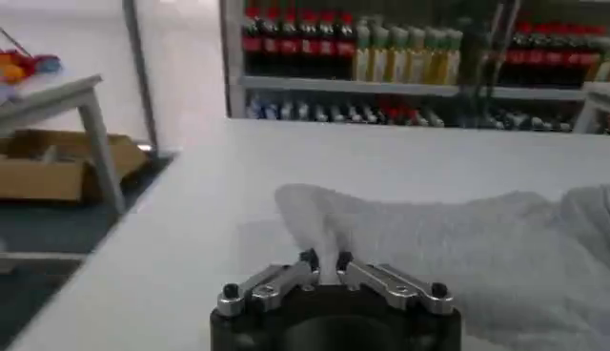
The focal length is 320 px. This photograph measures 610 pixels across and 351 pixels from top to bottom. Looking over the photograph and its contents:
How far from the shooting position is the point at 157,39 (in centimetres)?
176.1

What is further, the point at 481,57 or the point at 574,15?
the point at 574,15

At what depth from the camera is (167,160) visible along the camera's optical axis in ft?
6.869

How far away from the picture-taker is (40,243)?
1505 mm

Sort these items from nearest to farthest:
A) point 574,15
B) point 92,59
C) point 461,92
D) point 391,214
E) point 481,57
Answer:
point 391,214, point 481,57, point 461,92, point 574,15, point 92,59

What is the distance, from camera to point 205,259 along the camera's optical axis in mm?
254

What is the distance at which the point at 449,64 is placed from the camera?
124.1 centimetres

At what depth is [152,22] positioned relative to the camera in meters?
1.721

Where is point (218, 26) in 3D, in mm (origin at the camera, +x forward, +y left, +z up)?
(1725, 481, 844)

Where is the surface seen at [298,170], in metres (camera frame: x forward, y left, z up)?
(0.402, 0.009, 0.012)

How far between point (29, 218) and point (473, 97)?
222.9cm

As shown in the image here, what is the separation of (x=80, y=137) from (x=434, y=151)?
2.178 m

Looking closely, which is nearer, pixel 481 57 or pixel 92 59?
pixel 481 57

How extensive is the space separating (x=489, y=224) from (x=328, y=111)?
1211 millimetres

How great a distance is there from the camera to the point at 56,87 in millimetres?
743

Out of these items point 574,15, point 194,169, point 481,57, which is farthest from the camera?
point 574,15

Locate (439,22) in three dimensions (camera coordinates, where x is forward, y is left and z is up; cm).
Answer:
(148.4, -63.7, 74.6)

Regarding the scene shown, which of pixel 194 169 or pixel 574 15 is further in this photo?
pixel 574 15

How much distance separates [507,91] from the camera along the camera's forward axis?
126.1 cm

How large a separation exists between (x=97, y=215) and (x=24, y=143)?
2.430 feet

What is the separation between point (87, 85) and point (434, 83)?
1.207 meters

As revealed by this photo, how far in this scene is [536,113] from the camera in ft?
4.738

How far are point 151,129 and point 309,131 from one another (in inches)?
69.91
